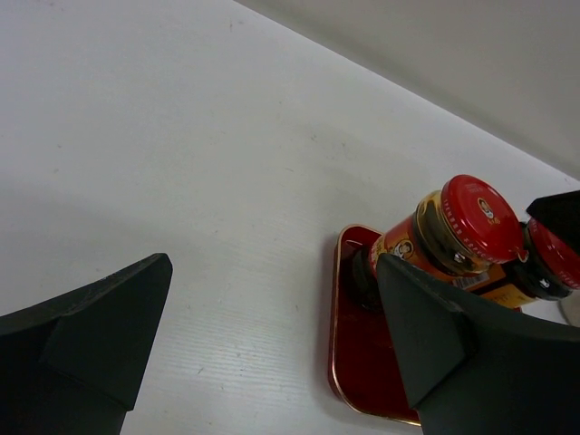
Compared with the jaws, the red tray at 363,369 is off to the right.
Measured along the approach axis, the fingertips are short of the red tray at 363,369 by 0.8cm.
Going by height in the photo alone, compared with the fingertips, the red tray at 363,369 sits lower.
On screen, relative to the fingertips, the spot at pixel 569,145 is higher.
